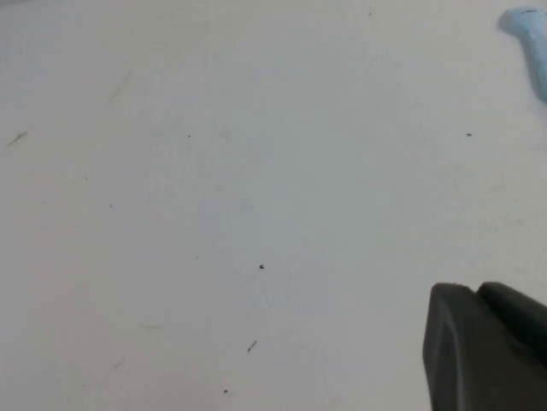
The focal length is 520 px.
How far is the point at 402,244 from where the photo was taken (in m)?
0.303

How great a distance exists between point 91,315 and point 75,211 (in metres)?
0.102

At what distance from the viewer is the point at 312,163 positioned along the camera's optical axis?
0.372 m

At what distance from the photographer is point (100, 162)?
42.1 cm

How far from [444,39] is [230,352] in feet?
1.133

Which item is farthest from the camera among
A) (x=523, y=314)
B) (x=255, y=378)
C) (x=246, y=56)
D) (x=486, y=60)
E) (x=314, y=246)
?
(x=246, y=56)

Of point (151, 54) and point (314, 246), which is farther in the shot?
point (151, 54)

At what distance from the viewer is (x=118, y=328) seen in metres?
0.296

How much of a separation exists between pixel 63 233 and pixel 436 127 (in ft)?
0.900

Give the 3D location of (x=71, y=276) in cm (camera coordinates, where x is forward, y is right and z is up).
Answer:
(33.3, -13.0, -4.2)

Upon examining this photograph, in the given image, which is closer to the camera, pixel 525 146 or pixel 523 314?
pixel 523 314

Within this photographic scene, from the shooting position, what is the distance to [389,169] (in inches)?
13.87

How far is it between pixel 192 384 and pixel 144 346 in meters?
0.040

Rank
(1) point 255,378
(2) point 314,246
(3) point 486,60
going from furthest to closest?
(3) point 486,60
(2) point 314,246
(1) point 255,378

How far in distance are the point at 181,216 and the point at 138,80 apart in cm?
22.1

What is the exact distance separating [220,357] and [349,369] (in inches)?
2.62

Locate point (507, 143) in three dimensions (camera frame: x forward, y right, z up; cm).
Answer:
(34.9, 15.4, 4.5)

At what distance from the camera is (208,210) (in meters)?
0.354

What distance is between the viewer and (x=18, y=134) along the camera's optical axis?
47.6 cm

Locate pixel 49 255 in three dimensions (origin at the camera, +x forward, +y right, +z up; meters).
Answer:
(0.351, -0.151, -0.030)

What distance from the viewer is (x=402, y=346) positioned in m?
0.255

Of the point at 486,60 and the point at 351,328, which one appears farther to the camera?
the point at 486,60

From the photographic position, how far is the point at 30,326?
0.308m
